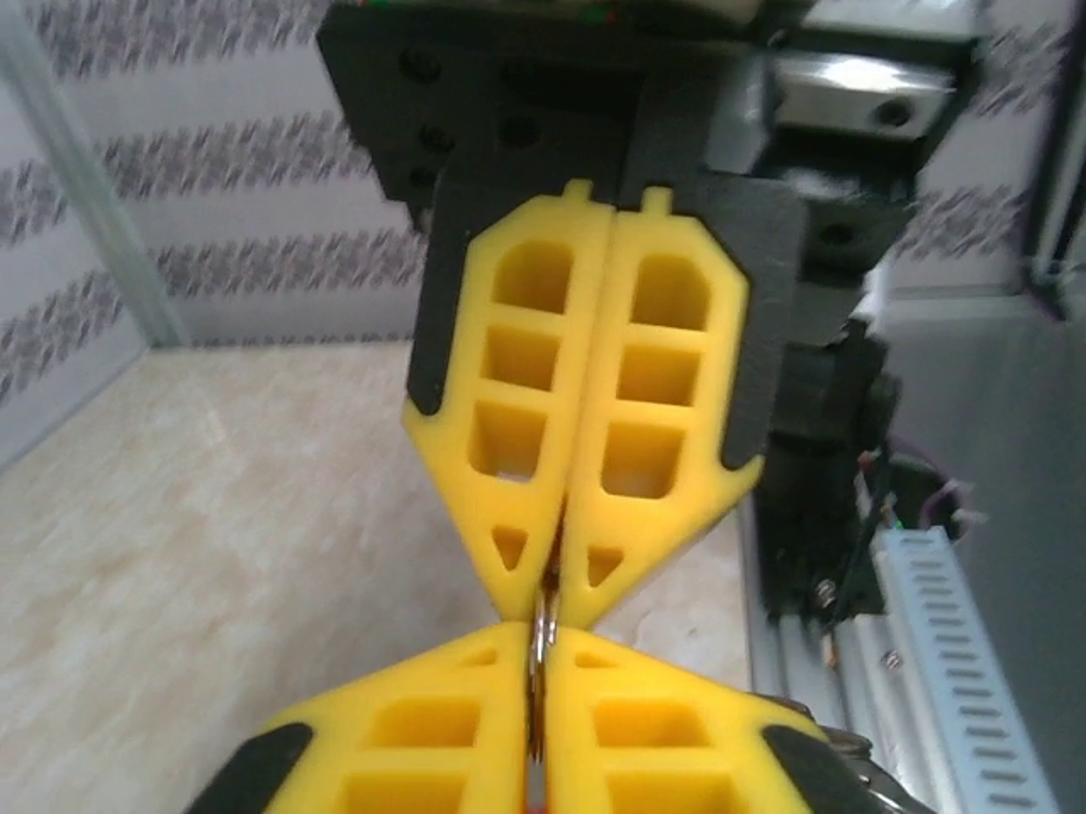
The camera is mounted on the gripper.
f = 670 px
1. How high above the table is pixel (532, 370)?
Its height is 30.3 centimetres.
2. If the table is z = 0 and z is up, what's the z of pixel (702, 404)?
Its height is 30.1 centimetres.
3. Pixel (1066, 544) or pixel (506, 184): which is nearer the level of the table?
Pixel (1066, 544) is lower.
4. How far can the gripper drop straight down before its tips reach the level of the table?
I'd estimate 27.4 centimetres.
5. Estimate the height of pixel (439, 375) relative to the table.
It's 30.7 centimetres up.
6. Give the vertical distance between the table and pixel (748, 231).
Its height is 31.9 centimetres.
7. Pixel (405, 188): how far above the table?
Its height is 31.9 centimetres.
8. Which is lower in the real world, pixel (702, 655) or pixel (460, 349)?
Pixel (702, 655) is lower.
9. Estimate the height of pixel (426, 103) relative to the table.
Its height is 33.6 centimetres.
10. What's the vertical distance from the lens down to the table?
The camera is at 35.6 centimetres.
